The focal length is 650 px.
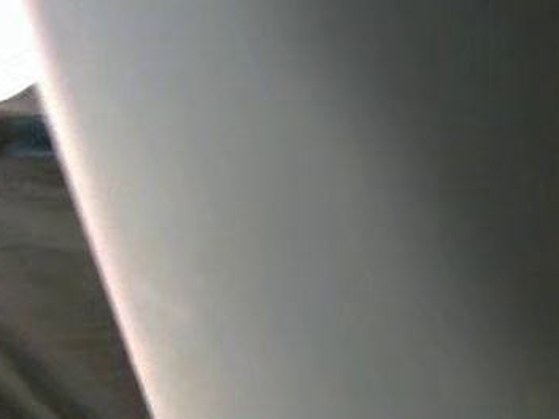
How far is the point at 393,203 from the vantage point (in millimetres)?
44

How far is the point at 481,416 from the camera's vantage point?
47 mm

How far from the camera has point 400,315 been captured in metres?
0.046

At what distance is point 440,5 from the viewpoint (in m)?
0.040

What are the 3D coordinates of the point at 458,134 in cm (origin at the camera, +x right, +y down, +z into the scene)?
(1.2, -0.5, 4.2)

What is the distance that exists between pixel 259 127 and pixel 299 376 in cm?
2.0

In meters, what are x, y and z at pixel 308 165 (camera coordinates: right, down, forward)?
(0.002, -0.003, 0.044)

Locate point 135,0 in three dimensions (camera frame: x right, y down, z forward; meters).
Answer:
(-0.010, -0.014, 0.046)

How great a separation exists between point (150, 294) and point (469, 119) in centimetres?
3.0

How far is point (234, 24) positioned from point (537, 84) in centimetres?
2.0

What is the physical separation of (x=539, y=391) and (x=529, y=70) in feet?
0.078

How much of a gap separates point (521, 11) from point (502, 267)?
17mm

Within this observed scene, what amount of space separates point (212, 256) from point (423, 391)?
0.019 m

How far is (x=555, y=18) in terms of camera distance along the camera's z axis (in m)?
0.039

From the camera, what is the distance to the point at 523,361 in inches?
1.80

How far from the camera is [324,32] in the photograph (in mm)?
42

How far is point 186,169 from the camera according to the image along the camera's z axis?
4.9 cm

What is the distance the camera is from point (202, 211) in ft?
0.161
